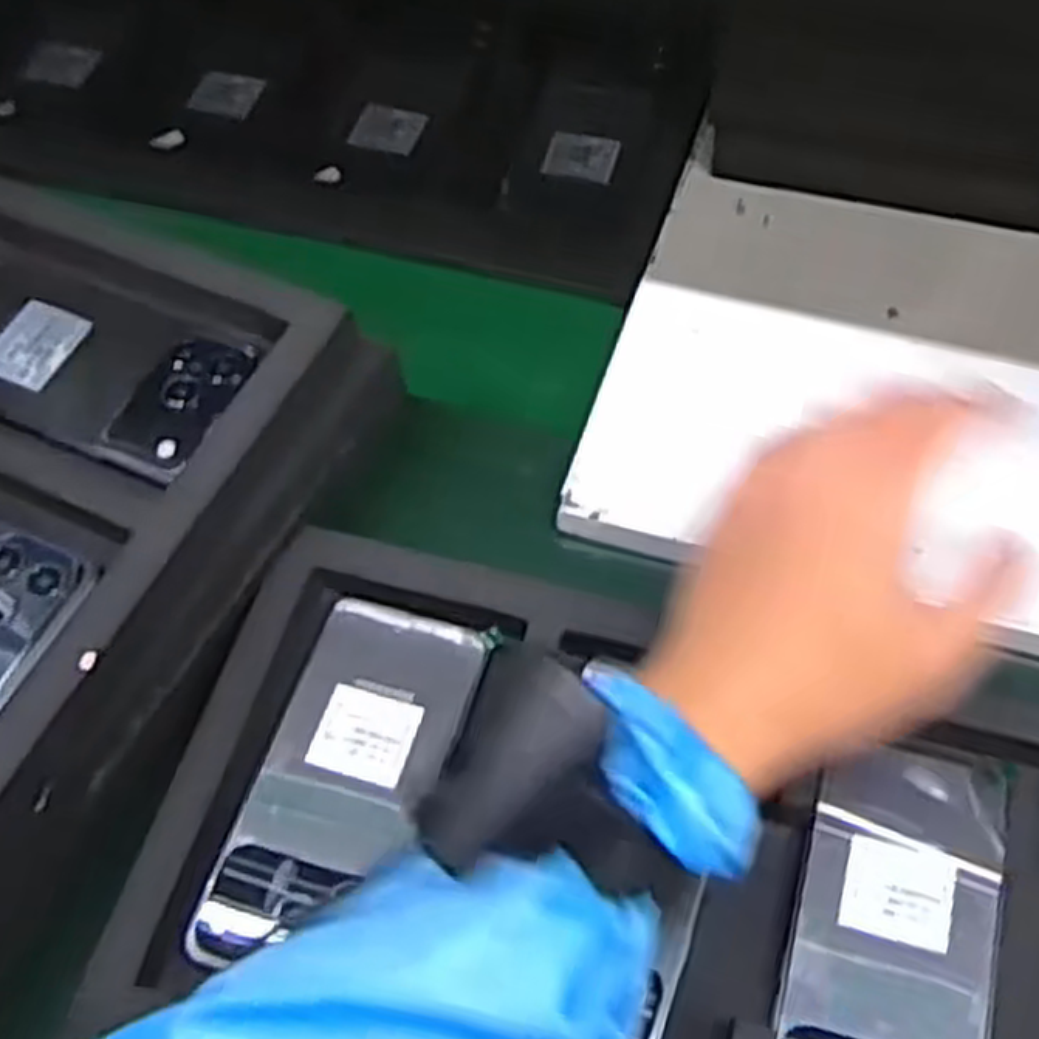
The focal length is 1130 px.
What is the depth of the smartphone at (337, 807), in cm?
46.8
